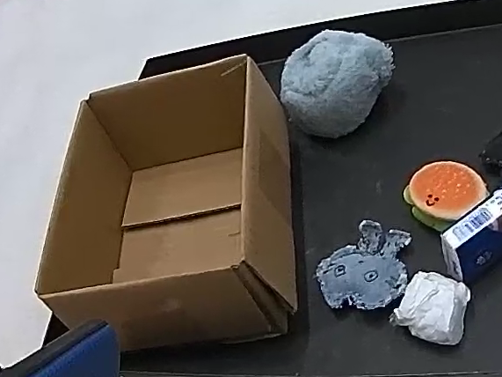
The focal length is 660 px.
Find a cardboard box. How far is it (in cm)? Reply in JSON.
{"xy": [168, 239], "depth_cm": 49.7}
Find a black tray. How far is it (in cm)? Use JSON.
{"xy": [476, 59], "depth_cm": 54.9}
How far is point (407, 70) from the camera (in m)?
0.563
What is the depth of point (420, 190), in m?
0.445
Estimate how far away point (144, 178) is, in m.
0.538
